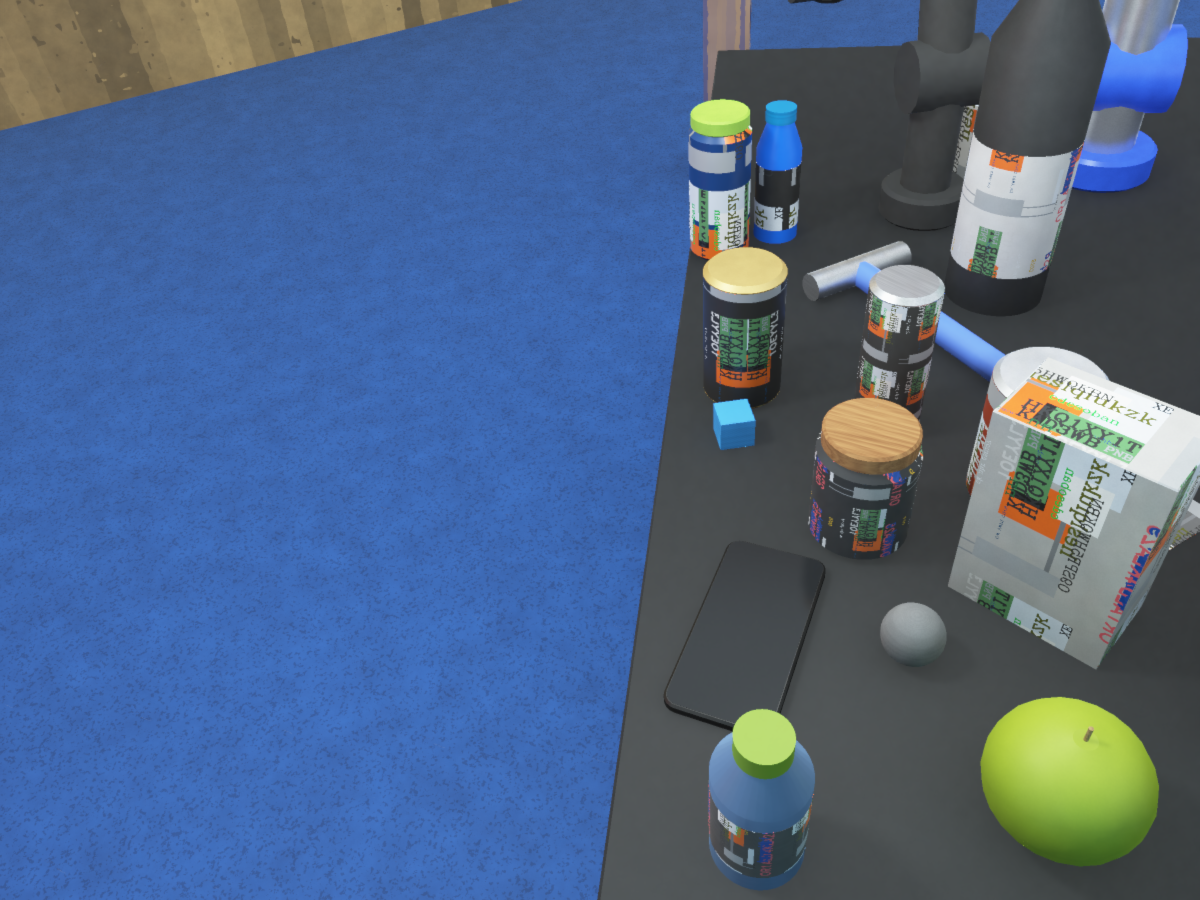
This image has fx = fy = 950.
Q: How far does the camera sit from the jar at [865, 478]?
A: 61.7 cm
Q: Say the depth of the block at [734, 424].
A: 75.1 cm
Q: How far off is the point at [812, 833] from whoever took this picture?
A: 52.8 cm
Q: Give me the depth of the bottle at [760, 801].
A: 45.5 cm
Q: Is the point at [1021, 59] less than 39 cm out from the lens?
A: Nope
Q: Find the distance between the point at [202, 233] and the camera.
A: 251.4 cm
